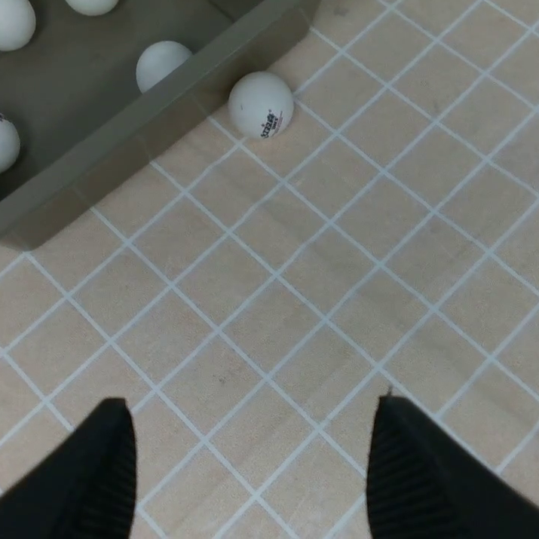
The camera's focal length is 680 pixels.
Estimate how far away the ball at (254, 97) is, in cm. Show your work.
Real span ≈ 3.9 cm
Opposite edges: (240, 79), (281, 130)
Span in the image = √((281 - 240)² + (130 - 79)²) = 65 px
Depth = focal length · real span / span in the image = 680 · 3.9 / 65 = 40.8 cm
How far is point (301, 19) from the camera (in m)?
0.417
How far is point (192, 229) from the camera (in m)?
0.414
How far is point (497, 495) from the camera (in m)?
0.083
